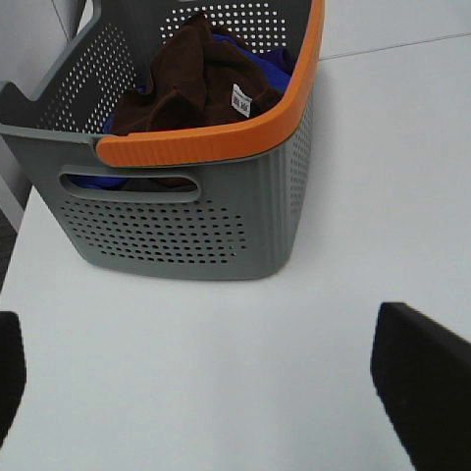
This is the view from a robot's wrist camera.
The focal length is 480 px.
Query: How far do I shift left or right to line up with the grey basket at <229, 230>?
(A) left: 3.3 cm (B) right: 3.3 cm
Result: (B)
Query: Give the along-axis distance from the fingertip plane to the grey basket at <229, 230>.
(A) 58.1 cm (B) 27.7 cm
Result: (B)
